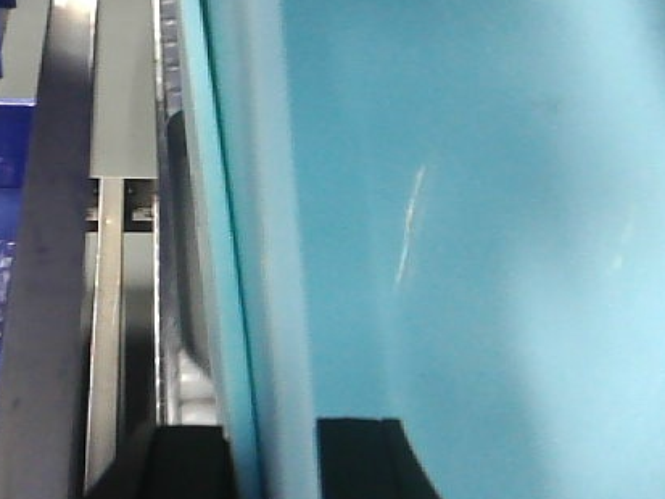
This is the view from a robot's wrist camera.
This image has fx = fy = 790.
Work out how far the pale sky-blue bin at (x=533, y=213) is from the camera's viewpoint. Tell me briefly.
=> 222 mm.
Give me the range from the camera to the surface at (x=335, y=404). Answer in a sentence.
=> It's about 214 mm away.
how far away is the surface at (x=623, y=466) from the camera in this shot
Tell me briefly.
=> Somewhere near 221 mm.
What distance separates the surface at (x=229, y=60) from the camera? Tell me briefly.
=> Roughly 124 mm from the viewpoint.
